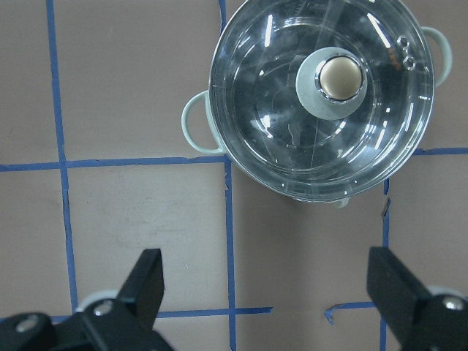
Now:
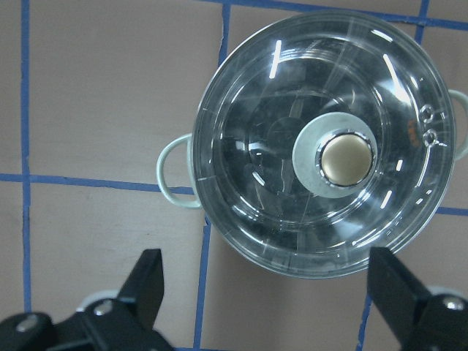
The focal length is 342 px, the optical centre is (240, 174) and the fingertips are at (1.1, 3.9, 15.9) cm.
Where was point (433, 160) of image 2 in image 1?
[418, 83]
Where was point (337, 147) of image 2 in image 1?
[331, 67]
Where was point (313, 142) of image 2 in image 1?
[311, 73]
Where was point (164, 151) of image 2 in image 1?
[186, 107]
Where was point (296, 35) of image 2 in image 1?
out of view
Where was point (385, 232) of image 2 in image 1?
[387, 154]
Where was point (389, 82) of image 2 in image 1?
[368, 25]
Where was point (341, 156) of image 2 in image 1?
[336, 74]
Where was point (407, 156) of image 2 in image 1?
[395, 83]
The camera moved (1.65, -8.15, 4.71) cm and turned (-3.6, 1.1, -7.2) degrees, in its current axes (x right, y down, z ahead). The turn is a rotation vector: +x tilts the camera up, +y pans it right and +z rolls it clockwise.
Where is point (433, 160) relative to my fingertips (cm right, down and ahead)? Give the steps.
Match in image 1: (418, 83)
Lens distortion: small
With the camera's turn undone = (418, 83) rotated by (3.6, -1.1, 7.2) degrees = (424, 84)
Disparity in y = 84 - 160 = -76 px
Pixels from centre = 84 - 174 = -90 px
Depth = (focal length * move down - pixels from centre * move ahead) / disparity = (342 * (-8.15) - (-90) * 4.71) / (-76) = (-2787.3 - (-423.9)) / (-76) = -2363.4 / (-76) = 31.1 cm
Right of the camera = (x - centre x) * depth / focal length = (433 - 240) * 31.1 / 342 = 17.6 cm
Down from the camera = (y - centre y) * depth / focal length = (160 - 174) * 31.1 / 342 = -1.3 cm
Offset = (right, down, depth) - fingertips = (17.6, -1.3, 31.1) - (1.1, 3.9, 15.9) = (16.5, -5.2, 15.2) cm
Between the fingers? no
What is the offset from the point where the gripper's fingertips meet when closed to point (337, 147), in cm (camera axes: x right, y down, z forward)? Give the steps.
Match in image 1: (331, 67)
Lens distortion: small
With the camera's turn undone = (331, 67) rotated by (3.6, -1.1, 7.2) degrees = (340, 56)
Disparity in y = 56 - 147 = -91 px
Pixels from centre = 56 - 174 = -118 px
Depth = (focal length * move down - pixels from centre * move ahead) / disparity = (342 * (-8.15) - (-118) * 4.71) / (-91) = (-2787.3 - (-555.78)) / (-91) = -2231.52 / (-91) = 24.5 cm
Right of the camera = (x - centre x) * depth / focal length = (337 - 240) * 24.5 / 342 = 6.9 cm
Down from the camera = (y - centre y) * depth / focal length = (147 - 174) * 24.5 / 342 = -1.9 cm
Offset = (right, down, depth) - fingertips = (6.9, -1.9, 24.5) - (1.1, 3.9, 15.9) = (5.8, -5.8, 8.6) cm
Between the fingers? no
